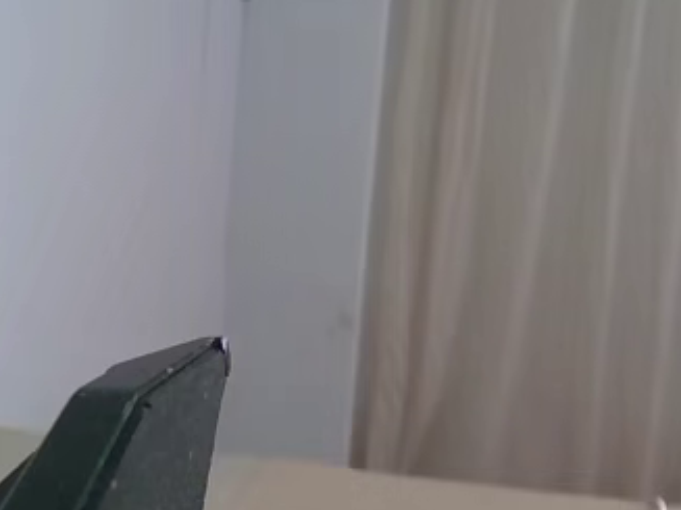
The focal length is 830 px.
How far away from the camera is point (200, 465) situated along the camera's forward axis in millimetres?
93

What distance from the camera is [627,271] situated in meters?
1.23

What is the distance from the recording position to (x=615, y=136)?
1220 mm

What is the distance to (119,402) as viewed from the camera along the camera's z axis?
0.08m

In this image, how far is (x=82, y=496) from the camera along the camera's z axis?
0.216 ft

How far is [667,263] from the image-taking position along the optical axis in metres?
1.20

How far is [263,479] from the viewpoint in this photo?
78.6 cm

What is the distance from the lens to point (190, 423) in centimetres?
8.9

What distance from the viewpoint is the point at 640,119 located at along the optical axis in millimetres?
1209
